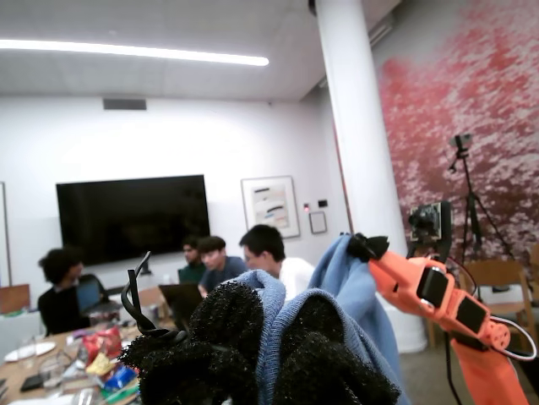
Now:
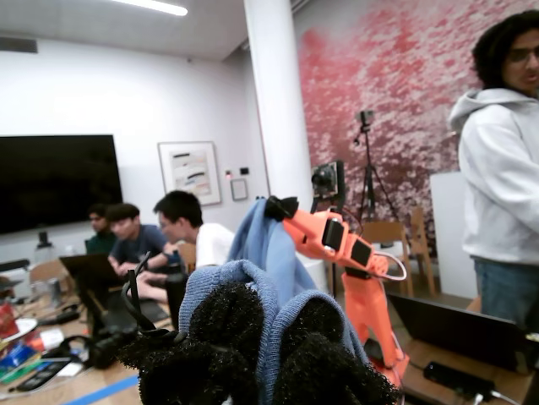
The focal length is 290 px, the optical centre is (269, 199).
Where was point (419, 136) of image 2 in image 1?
[532, 159]
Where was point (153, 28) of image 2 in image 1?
[239, 79]
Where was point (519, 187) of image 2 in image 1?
out of view
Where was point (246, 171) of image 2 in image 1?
[324, 203]
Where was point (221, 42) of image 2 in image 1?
[299, 83]
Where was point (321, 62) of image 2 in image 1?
[404, 90]
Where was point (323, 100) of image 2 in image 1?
[409, 127]
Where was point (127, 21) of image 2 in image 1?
[218, 76]
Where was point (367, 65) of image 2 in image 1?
[458, 87]
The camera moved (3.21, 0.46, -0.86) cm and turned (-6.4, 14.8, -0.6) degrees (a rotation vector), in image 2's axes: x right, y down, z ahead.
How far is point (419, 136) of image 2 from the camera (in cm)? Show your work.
In image 1: (532, 159)
Lens distortion: small
Corrected for the turn = (532, 159) rotated by (6.4, -14.8, 0.6) degrees = (423, 137)
Disparity in x = 423 - 419 = 4 px, too small to triangulate
Depth by eye ≈ 180.3 cm
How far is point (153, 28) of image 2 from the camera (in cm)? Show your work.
In image 1: (239, 79)
Lens distortion: small
Corrected for the turn = (239, 79) rotated by (6.4, -14.8, 0.6) degrees = (157, 29)
Disparity in x = 157 - 153 = 4 px, too small to triangulate
Depth by eye ≈ 256.5 cm
